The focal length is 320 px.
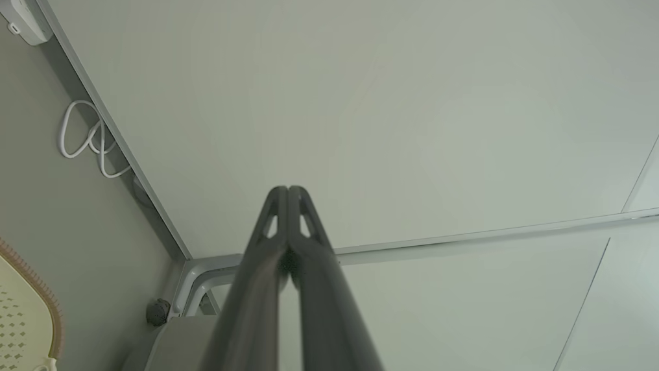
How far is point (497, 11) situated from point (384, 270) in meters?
0.699

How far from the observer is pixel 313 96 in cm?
63.6

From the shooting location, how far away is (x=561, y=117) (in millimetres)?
701

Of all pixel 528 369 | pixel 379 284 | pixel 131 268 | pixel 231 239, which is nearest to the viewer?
pixel 131 268

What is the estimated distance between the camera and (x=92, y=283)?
2.036 feet

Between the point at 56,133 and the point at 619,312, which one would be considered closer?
the point at 56,133

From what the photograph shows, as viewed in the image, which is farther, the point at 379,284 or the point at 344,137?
the point at 379,284

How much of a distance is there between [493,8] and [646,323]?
1224 millimetres

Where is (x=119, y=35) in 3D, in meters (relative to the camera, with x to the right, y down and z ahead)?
(-0.388, -0.279, 0.535)

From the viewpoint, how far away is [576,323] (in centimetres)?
111.9

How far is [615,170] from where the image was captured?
79.4 cm

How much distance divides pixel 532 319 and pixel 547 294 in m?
0.135

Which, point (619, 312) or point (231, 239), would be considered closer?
point (231, 239)

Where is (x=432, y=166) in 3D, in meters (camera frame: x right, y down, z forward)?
(0.235, -0.045, 0.757)

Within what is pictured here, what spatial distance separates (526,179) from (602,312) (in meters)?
0.648

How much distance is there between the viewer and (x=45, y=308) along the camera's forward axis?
0.368 meters

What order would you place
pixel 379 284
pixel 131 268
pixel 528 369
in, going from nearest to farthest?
pixel 131 268, pixel 379 284, pixel 528 369

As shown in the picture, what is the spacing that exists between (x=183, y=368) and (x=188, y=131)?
474 millimetres

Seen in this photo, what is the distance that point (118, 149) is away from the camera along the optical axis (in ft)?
2.448

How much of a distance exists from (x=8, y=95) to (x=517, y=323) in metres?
1.501

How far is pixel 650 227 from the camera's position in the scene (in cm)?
87.6

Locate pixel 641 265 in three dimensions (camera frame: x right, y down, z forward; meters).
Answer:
(0.867, 0.223, 0.936)

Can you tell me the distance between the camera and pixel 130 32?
0.532 m
